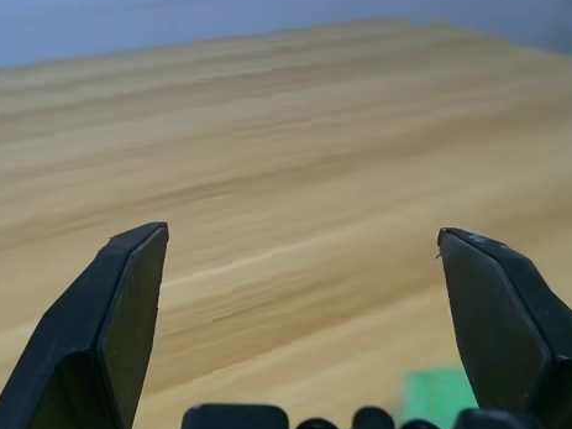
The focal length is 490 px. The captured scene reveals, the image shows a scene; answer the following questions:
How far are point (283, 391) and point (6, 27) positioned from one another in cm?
80.9

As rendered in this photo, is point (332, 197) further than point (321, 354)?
Yes

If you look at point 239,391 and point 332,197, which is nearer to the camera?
point 239,391

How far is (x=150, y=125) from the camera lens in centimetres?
59.0

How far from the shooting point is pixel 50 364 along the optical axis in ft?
0.23

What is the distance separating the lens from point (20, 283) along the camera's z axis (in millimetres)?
324

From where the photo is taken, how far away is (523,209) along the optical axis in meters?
0.39

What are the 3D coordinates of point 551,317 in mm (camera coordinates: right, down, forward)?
(45, 17, 83)

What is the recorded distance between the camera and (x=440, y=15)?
1137mm

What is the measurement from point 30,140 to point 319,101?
36.2 centimetres

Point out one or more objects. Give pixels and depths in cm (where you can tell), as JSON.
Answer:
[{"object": "green block", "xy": [436, 392]}, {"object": "wooden table", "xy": [272, 134], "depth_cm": 55.3}]

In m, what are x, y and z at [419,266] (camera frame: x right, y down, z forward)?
(0.090, 0.035, 0.332)

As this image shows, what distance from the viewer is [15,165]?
501 mm

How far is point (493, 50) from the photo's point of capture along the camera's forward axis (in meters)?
0.89

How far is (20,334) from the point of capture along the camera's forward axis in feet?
0.93

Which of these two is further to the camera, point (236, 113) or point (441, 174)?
point (236, 113)

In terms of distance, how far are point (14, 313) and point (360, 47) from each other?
81.3 cm

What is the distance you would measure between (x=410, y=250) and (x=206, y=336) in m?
0.16
